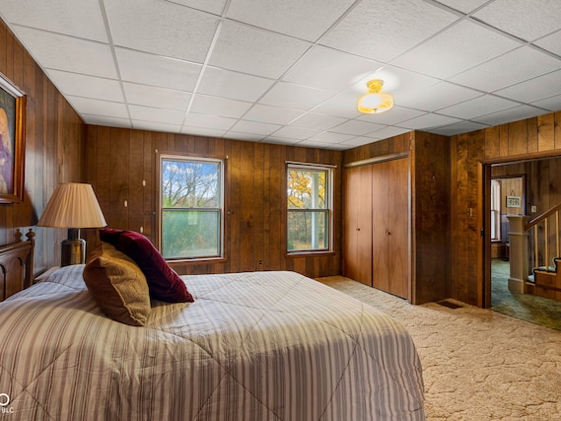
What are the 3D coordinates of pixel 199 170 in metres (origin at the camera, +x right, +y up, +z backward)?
(-1.24, 0.62, -4.44)

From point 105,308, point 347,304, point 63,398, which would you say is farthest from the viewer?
point 347,304

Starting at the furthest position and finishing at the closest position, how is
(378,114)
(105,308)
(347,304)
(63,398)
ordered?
(378,114), (347,304), (105,308), (63,398)

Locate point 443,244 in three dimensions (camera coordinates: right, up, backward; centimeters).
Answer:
(231, -48, -407)

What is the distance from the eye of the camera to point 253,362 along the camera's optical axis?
1.18m

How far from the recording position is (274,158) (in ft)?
15.7

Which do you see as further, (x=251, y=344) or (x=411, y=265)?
(x=411, y=265)

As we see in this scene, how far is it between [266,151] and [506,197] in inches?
274

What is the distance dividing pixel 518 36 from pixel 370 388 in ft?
7.25

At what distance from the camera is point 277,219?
190 inches

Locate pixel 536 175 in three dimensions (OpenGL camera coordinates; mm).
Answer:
(5689, 764, -6341)

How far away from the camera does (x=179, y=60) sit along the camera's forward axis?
84.1 inches

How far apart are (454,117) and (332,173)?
7.52ft

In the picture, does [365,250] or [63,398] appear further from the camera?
[365,250]

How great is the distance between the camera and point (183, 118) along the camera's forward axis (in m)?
3.52

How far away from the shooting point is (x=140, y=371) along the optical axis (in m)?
1.07

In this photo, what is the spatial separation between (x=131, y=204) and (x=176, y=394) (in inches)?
135

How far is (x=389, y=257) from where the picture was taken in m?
4.30

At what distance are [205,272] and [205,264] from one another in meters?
0.12

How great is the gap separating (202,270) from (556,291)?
517 centimetres

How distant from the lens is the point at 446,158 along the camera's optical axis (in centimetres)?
410

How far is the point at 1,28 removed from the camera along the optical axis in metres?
1.69

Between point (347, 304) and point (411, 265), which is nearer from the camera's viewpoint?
point (347, 304)
